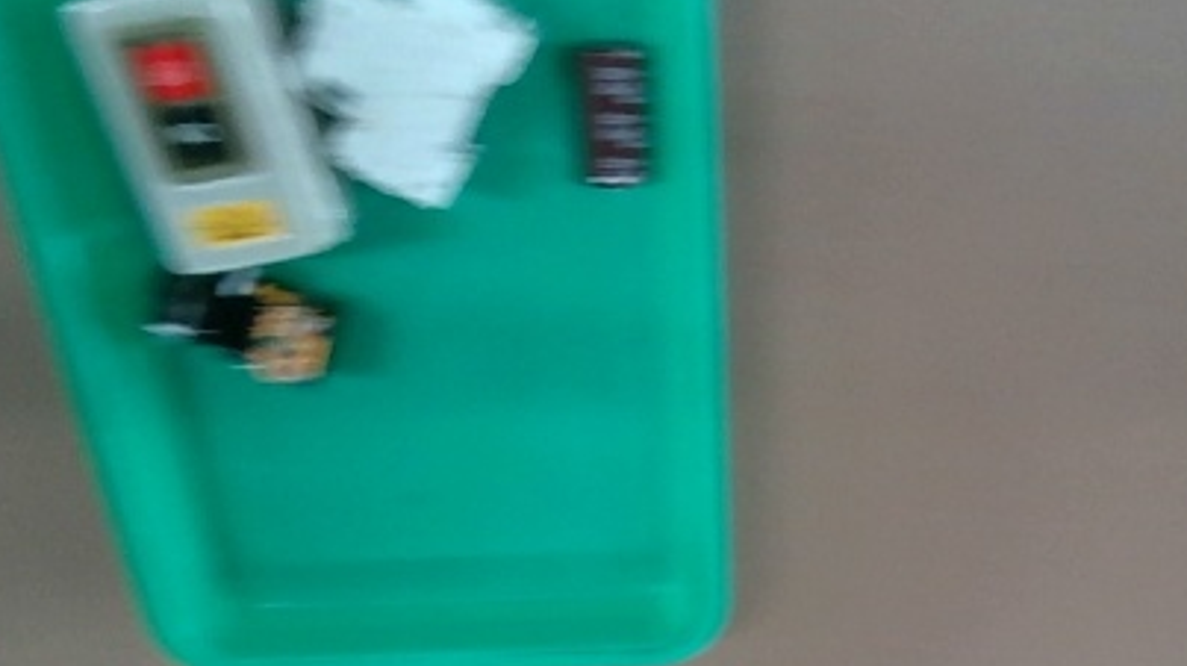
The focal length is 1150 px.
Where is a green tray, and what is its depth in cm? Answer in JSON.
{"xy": [496, 496], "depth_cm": 53.0}
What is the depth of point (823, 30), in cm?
44.2
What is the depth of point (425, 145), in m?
0.420
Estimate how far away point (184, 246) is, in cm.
41.7
